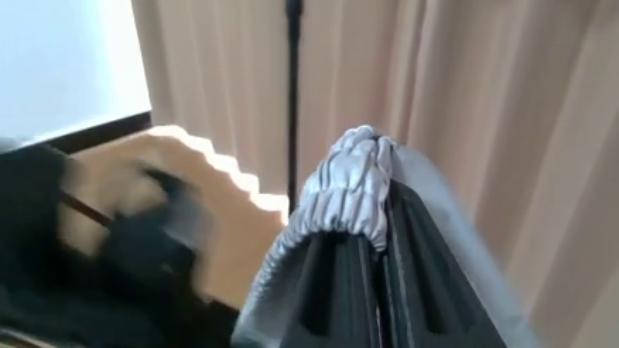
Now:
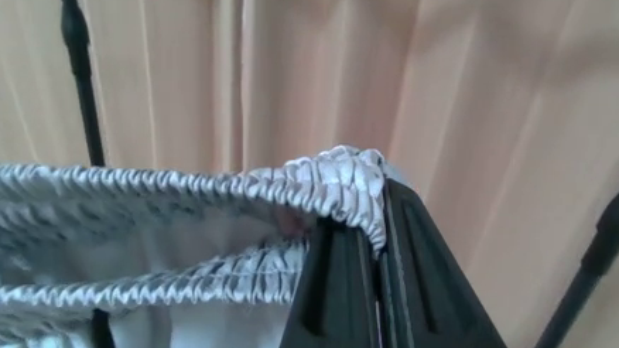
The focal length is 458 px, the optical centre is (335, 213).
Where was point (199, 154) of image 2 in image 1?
[371, 119]
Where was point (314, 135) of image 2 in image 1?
[481, 104]
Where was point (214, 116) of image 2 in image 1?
[389, 84]
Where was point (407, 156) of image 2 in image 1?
[575, 129]
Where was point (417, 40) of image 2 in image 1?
[601, 11]
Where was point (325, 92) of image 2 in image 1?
[498, 63]
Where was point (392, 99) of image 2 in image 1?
[565, 71]
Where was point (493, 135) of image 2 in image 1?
out of view
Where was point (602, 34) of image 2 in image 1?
out of view
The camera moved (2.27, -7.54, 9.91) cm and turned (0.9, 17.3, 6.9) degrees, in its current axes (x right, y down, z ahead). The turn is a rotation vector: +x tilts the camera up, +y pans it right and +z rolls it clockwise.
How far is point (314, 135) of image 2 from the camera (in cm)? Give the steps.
Same point in image 1: (481, 104)
Lens distortion: small
Without the rotation = (481, 104) rotated by (-0.9, -17.3, -6.9) degrees = (325, 108)
Shift in y = 108 − 135 = -27 px
Pixels from centre = 108 − 213 = -105 px
Depth = (focal length × move down − pixels from centre × move ahead) ÷ shift = (458 × (-7.54) − (-105) × 9.91) ÷ (-27) = (-3453.32 − (-1040.55)) ÷ (-27) = -2412.77 ÷ (-27) = 89.4 cm
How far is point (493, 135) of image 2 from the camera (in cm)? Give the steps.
Same point in image 1: out of view, so can't triangulate
Estimated depth ≈ 77.5 cm
